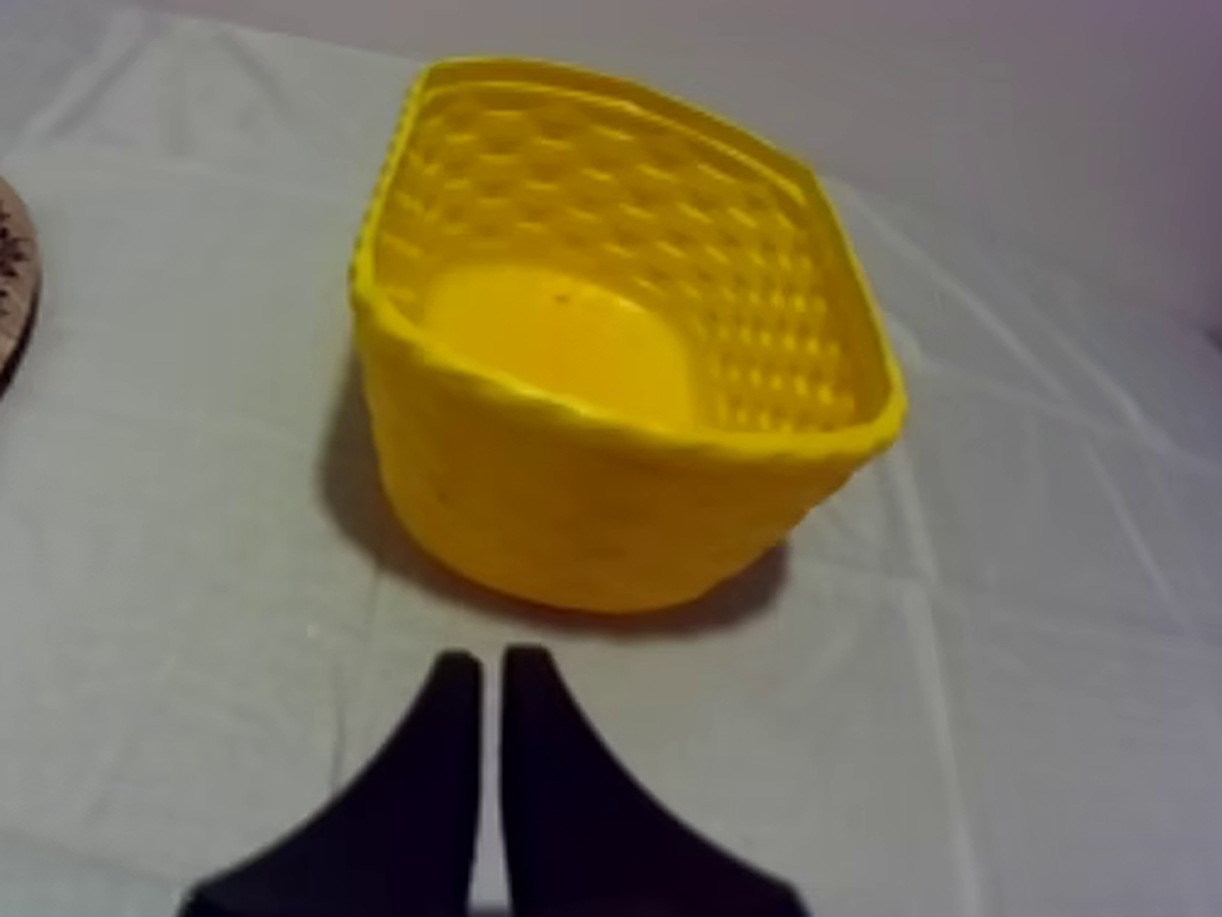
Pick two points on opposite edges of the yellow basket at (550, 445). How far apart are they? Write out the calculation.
Actual span ≈ 16.4 cm
Edge pixels: (355, 267), (885, 443)
Span in the image = √((885 − 355)² + (443 − 267)²) = 558 px
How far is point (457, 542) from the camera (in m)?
0.30
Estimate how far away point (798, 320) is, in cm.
37.4
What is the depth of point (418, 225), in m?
0.39
